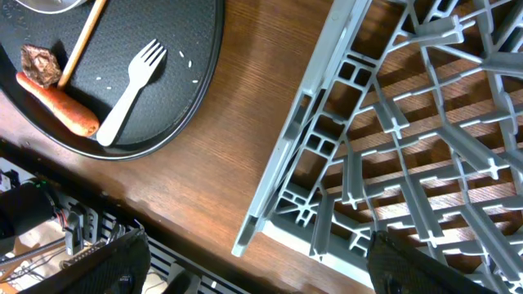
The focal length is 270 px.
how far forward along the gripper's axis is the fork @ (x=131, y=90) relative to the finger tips 230 mm
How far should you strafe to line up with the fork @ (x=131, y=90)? left 149 mm
